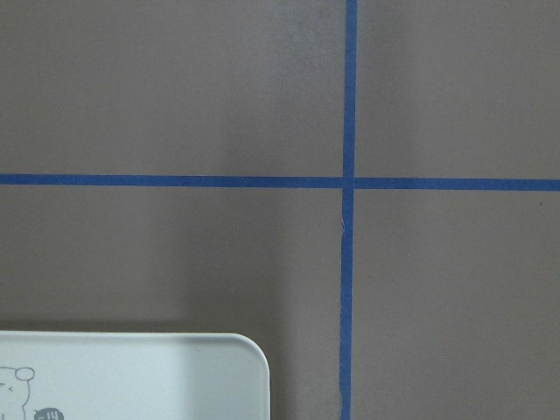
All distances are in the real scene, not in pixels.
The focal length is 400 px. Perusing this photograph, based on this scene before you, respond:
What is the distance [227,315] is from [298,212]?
114 mm

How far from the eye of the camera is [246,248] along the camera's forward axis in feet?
1.201

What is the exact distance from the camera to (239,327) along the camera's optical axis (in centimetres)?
36.3

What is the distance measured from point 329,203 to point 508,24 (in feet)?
0.742

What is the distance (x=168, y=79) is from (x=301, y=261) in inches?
8.23

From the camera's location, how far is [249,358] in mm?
356

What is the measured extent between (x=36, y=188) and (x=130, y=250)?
0.110 metres

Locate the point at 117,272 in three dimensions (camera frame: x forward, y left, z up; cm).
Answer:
(37.3, 15.0, -5.9)

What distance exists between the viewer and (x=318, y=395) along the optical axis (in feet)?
1.170

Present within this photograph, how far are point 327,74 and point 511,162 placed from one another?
18.0 centimetres

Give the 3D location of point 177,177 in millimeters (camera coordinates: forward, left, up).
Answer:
(373, 95, 29)

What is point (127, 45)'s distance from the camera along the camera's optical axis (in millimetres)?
381

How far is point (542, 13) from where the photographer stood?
35.7 cm

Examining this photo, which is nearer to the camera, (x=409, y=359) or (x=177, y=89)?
(x=409, y=359)

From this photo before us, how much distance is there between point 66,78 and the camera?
0.384 meters

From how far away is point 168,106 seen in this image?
0.376m

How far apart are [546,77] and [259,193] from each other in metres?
0.274

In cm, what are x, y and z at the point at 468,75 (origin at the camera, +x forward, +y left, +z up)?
(35.9, -16.8, 11.8)

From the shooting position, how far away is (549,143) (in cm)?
35.2
